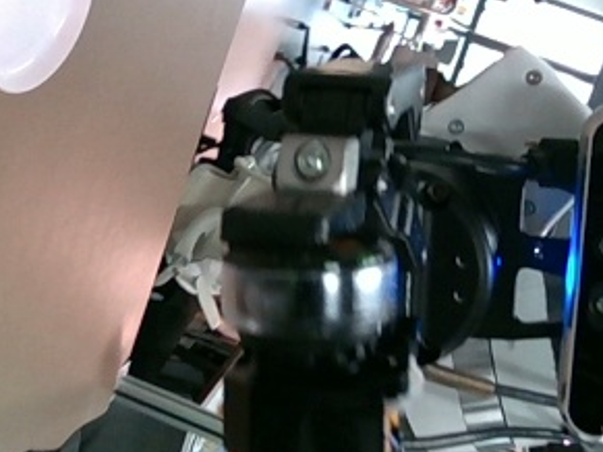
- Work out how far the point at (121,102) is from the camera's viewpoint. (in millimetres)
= 1137
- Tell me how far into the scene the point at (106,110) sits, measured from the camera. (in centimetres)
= 110.3
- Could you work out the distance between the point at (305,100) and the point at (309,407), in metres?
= 0.084
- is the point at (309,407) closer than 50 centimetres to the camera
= yes
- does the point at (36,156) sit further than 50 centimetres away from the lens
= yes
